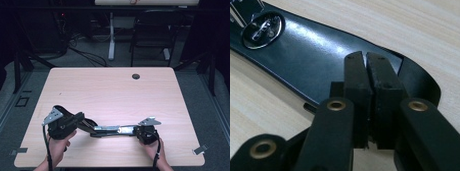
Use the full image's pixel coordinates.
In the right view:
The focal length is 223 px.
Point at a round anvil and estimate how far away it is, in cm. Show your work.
Position in the image: (262, 30)
Opposite edges: (244, 45), (281, 17)
Size in pixels = sqrt((281 - 244)^2 + (45 - 17)^2) = 46 px
Actual size: about 2.7 cm
Depth = focal length * actual size / size in pixels = 223 * 2.7 / 46 = 13.1 cm
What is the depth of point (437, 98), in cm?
10.8
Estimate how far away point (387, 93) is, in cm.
7.2
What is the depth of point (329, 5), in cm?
16.2
